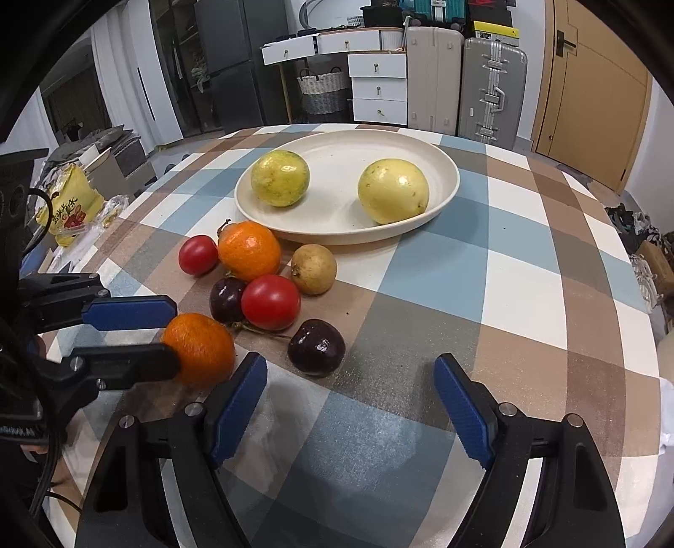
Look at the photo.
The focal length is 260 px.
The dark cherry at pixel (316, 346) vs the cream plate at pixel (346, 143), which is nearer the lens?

dark cherry

